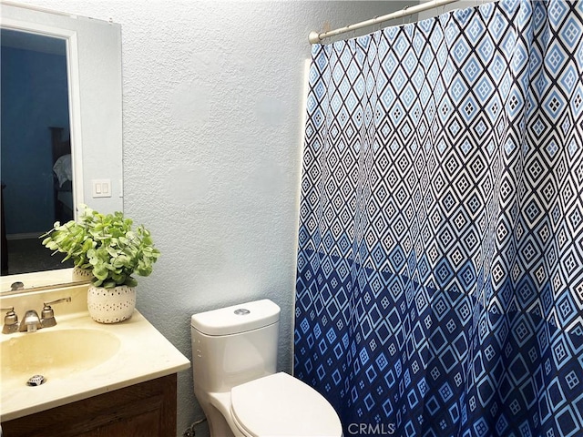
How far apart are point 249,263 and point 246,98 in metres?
0.74

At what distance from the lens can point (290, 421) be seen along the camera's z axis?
1.50m

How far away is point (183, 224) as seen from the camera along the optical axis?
1734 millimetres

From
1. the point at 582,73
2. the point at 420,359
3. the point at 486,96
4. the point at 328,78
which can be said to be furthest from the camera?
the point at 328,78

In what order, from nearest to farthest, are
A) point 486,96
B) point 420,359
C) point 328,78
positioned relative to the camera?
point 486,96 < point 420,359 < point 328,78

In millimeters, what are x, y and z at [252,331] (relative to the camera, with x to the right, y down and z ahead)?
(-165, 483, 1787)

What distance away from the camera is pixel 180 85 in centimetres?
164

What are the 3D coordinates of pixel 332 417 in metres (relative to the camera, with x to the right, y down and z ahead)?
(0.15, 0.73, 1.54)

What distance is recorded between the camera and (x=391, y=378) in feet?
5.62

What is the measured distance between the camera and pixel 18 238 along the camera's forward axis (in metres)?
1.41

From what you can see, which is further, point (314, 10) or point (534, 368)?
point (314, 10)

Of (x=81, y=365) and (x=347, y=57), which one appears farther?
(x=347, y=57)

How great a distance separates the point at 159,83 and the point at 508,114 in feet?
4.00

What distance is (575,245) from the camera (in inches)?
45.6

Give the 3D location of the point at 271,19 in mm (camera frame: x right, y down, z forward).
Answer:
(-85, -868, 1829)

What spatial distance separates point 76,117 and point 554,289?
1621mm

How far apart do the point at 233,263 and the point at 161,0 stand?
1.09 m

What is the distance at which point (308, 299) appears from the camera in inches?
81.7

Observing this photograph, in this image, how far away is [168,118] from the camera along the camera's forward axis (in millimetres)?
1629

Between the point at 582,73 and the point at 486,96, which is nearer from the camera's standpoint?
the point at 582,73

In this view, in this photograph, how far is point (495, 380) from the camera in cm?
137

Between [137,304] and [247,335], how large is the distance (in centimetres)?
47

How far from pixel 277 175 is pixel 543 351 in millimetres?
1246
